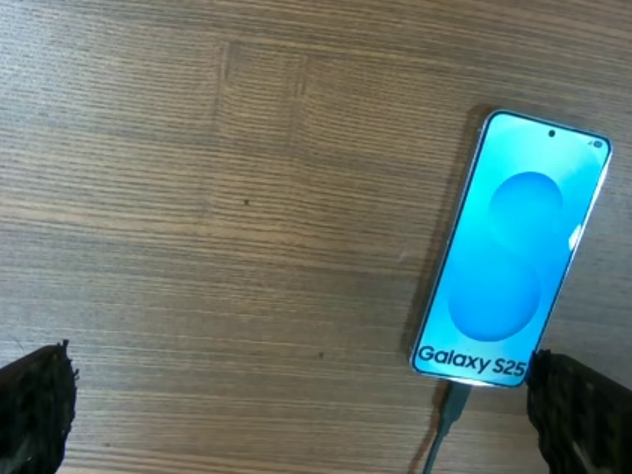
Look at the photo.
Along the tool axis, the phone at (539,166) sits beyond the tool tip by 157 millimeters.
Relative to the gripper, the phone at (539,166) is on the right.
